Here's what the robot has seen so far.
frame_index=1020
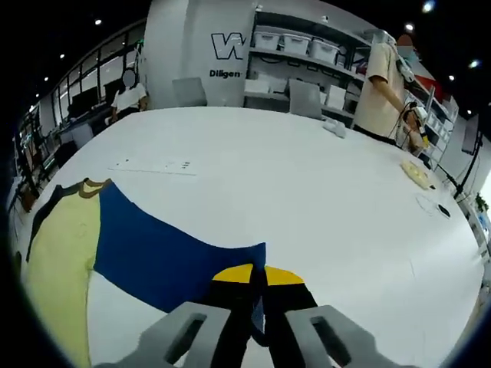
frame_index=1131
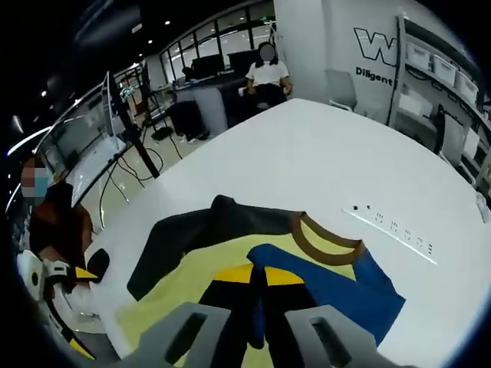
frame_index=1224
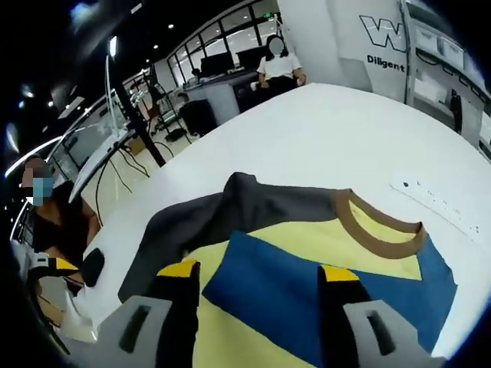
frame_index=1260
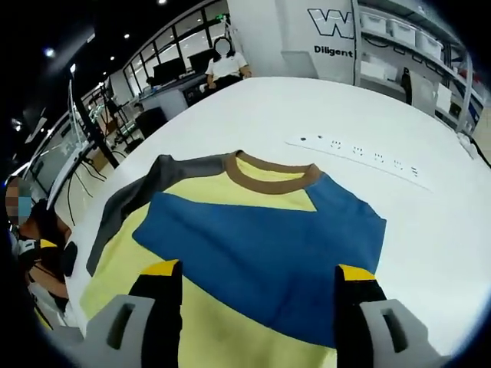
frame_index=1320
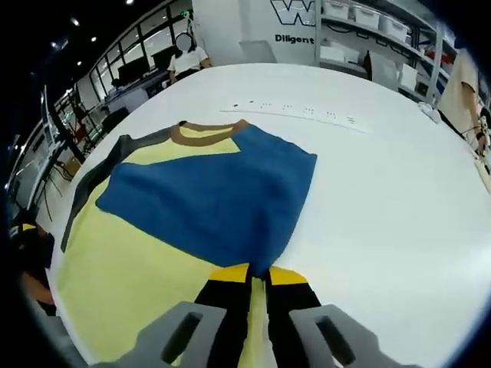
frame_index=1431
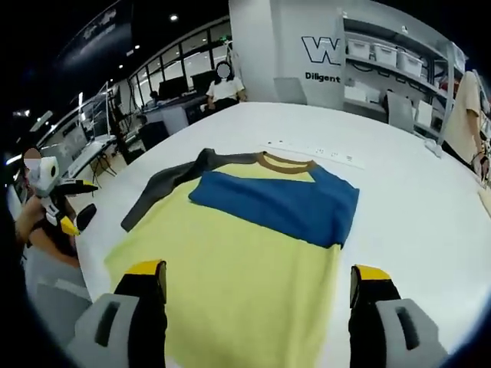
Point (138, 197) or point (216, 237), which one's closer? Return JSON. {"value": "point (216, 237)"}
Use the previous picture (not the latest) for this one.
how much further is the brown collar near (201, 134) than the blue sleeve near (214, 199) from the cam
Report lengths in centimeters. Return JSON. {"value_cm": 7.6}
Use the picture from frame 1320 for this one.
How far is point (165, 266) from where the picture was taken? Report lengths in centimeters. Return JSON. {"value_cm": 12.3}
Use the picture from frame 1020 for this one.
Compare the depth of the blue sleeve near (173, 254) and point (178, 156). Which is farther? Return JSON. {"value": "point (178, 156)"}
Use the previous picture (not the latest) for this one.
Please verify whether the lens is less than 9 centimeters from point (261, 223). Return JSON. {"value": false}
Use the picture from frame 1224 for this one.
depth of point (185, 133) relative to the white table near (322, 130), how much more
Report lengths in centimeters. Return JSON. {"value_cm": 231.8}
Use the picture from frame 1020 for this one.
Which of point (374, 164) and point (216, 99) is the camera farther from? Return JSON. {"value": "point (216, 99)"}
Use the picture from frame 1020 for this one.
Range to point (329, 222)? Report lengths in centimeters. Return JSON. {"value_cm": 26.3}
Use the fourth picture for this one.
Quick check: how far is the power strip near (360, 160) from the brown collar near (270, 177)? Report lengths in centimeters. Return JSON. {"value_cm": 15.8}
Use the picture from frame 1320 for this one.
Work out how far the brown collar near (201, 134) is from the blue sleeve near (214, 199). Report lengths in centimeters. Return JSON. {"value_cm": 13.1}
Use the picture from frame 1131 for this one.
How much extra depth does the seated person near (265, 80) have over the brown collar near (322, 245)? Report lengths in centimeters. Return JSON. {"value_cm": 132.2}
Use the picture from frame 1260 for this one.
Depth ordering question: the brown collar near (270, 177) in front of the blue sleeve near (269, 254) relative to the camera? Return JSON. {"value": false}
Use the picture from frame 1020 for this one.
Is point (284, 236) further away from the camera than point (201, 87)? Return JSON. {"value": false}
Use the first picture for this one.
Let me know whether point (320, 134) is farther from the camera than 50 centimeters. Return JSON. {"value": true}
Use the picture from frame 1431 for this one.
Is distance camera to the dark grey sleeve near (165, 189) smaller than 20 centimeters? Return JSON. {"value": false}
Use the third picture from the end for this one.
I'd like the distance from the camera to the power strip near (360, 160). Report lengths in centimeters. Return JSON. {"value_cm": 22.2}
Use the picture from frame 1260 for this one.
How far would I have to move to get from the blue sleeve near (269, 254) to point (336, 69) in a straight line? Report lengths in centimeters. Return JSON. {"value_cm": 244.6}
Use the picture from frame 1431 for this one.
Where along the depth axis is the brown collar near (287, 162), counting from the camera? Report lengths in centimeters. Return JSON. {"value_cm": 36.6}
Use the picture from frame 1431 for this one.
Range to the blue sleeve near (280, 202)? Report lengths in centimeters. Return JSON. {"value_cm": 26.8}
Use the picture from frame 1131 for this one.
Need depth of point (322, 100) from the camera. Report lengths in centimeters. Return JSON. {"value_cm": 178.2}
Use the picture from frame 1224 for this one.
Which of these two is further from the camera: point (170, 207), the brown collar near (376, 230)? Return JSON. {"value": "point (170, 207)"}
